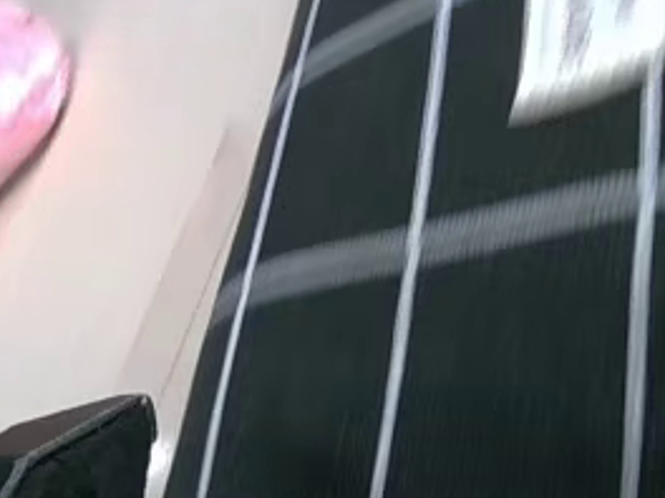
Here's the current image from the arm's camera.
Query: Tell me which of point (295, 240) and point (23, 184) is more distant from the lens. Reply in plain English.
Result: Point (23, 184), it's more distant.
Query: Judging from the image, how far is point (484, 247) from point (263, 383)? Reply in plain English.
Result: 4.1 centimeters
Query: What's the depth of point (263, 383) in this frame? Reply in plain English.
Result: I'd estimate 14.0 centimeters.
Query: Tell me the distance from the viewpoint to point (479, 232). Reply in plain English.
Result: Point (479, 232) sits about 11.9 centimeters away.
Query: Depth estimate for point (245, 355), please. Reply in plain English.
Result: I'd say 14.6 centimeters.
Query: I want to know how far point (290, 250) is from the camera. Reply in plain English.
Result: Point (290, 250) sits about 14.8 centimeters away.
